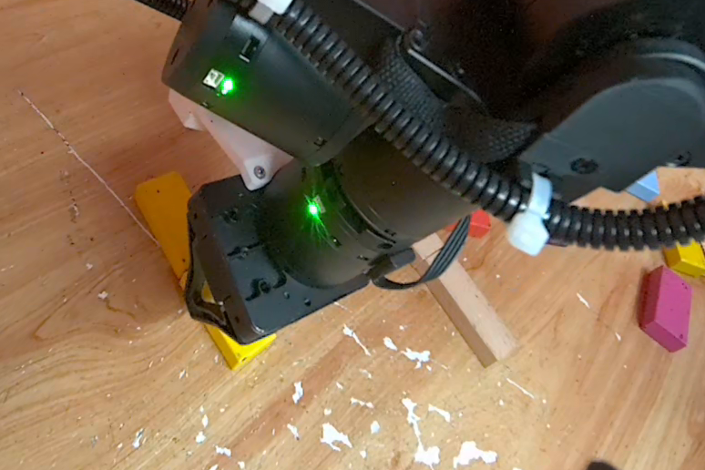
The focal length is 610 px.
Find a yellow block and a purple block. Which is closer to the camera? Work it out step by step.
Yellow block: at (164, 195), depth ≈ 38.3 cm
Purple block: at (669, 293), depth ≈ 48.5 cm
Depths: 38.3 < 48.5
Closer to the camera: yellow block
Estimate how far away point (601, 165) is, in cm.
18.3
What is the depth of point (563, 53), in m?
0.167
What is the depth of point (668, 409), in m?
0.438
